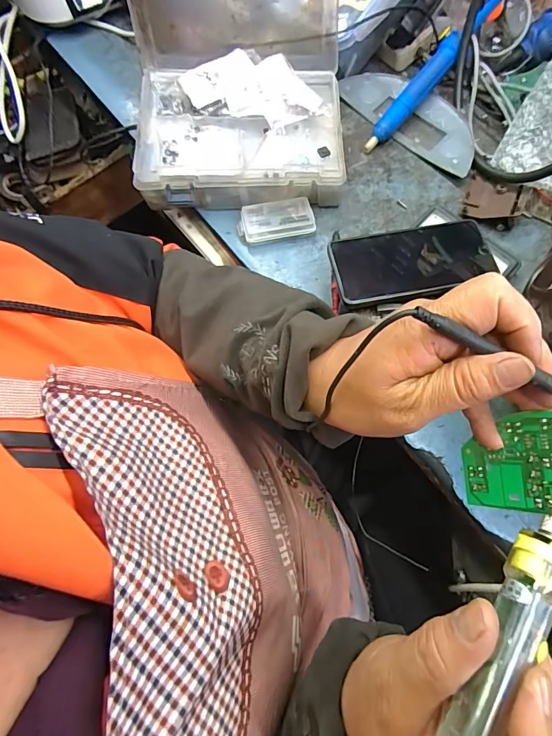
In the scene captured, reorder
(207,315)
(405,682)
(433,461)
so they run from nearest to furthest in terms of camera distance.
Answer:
(405,682) < (207,315) < (433,461)

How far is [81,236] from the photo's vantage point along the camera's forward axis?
32.2cm

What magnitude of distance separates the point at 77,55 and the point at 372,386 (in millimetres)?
681

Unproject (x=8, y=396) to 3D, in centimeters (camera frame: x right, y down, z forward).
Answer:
(-12.0, 1.2, 21.3)

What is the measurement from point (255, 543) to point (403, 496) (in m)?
0.30

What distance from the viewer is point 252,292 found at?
12.67 inches

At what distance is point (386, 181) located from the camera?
0.52m

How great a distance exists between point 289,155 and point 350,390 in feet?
1.15

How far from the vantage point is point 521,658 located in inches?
6.55

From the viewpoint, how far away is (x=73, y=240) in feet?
1.02

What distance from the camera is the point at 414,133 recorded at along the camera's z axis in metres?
0.54

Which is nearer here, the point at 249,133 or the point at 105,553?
the point at 105,553

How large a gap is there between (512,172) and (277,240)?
0.984ft

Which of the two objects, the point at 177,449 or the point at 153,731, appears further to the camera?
the point at 177,449

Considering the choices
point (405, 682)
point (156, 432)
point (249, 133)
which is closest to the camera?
point (405, 682)

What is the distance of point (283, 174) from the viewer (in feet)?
1.52

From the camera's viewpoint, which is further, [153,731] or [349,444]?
[349,444]

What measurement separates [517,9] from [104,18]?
0.61 meters

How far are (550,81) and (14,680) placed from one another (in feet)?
2.15

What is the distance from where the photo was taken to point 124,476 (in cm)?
22.9

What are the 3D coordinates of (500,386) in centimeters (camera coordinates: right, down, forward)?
(10.9, 0.8, 19.2)

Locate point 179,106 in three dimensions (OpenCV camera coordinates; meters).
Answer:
(-0.106, -0.300, 0.495)

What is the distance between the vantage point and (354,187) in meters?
0.52
